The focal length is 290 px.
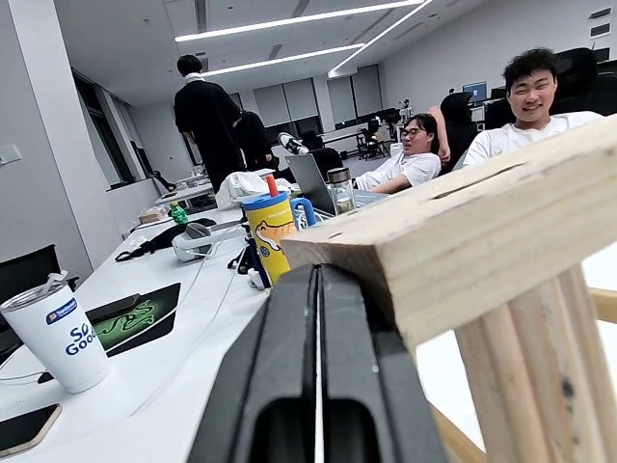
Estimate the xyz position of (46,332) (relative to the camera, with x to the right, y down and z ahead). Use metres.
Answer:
(-0.394, 0.117, 0.426)

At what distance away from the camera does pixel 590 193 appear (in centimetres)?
8.0

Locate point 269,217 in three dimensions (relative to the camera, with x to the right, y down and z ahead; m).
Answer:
(-0.081, -0.062, 0.515)

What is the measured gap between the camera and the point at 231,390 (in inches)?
2.18

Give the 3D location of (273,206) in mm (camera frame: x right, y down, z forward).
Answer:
(-74, -80, 512)

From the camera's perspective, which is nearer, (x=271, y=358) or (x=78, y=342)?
(x=271, y=358)

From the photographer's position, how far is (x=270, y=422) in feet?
0.173

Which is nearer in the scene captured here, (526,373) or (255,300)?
(526,373)

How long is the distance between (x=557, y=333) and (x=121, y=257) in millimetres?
1437

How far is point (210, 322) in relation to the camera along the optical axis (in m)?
0.583

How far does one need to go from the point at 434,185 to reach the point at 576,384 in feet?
0.269

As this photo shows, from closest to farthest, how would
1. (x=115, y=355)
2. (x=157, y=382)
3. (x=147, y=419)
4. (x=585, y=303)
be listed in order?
(x=585, y=303)
(x=147, y=419)
(x=157, y=382)
(x=115, y=355)

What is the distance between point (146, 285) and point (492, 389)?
0.956 metres

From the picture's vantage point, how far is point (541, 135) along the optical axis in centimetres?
114.9

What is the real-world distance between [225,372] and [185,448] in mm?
361

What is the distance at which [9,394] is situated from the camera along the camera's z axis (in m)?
0.505

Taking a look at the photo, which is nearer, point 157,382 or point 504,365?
point 504,365

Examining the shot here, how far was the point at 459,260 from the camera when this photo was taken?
74mm

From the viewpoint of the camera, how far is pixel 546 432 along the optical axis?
0.083 metres

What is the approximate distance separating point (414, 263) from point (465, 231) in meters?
0.015

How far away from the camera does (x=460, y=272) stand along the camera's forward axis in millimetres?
74

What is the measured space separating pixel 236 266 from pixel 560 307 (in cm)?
79.6

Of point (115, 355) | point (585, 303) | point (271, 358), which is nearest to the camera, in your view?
point (271, 358)
